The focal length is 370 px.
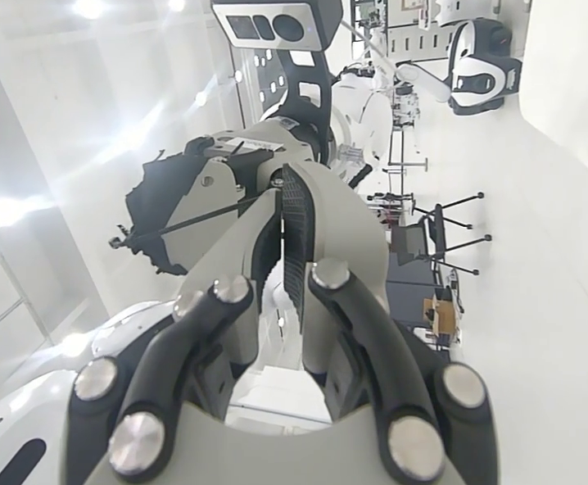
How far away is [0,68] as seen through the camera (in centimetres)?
289.0

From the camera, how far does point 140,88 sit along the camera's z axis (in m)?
4.281

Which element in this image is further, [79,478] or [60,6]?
[60,6]

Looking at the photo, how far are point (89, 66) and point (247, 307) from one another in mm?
4602

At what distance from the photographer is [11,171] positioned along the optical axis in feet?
11.078

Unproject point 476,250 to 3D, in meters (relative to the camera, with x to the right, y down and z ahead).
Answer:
(1.677, 0.039, 3.483)

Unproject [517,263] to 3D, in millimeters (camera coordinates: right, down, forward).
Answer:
(1487, 114, 2547)

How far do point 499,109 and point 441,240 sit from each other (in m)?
1.366

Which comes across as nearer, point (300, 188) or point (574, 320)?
point (300, 188)

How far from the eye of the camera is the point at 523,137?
2.328 metres

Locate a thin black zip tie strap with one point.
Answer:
(198, 219)

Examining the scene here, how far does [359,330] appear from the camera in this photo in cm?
7.7

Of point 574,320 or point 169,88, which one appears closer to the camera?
point 574,320

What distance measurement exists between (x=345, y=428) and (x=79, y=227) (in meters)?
4.473

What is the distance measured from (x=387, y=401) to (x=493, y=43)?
2.991 metres

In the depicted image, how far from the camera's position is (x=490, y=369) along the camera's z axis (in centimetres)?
321.4

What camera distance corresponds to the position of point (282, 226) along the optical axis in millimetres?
109

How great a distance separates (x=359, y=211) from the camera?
0.318ft
